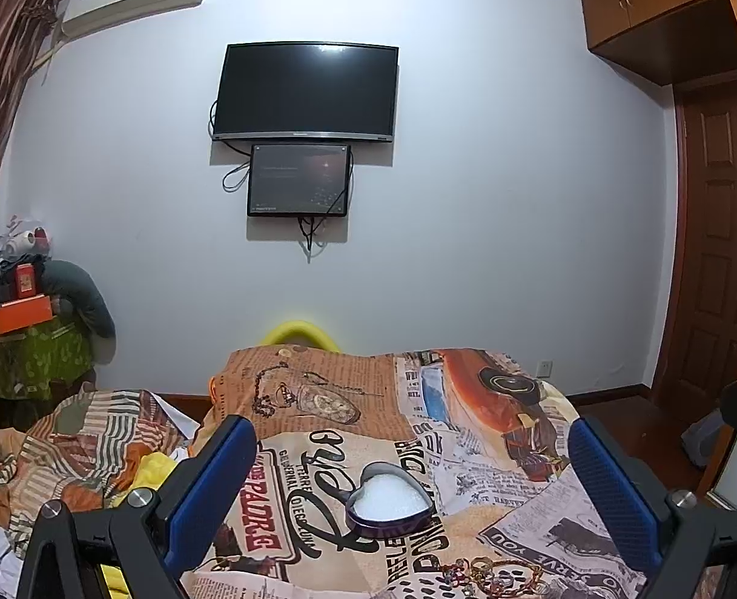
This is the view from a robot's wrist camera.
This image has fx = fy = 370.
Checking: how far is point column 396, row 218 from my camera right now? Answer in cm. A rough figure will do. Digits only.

152

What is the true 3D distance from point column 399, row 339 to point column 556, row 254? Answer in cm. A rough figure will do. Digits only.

87

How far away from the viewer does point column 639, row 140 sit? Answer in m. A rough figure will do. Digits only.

1.58

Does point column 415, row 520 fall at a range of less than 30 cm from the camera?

No.

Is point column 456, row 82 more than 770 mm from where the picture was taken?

Yes.

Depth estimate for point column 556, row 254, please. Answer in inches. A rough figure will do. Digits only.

65

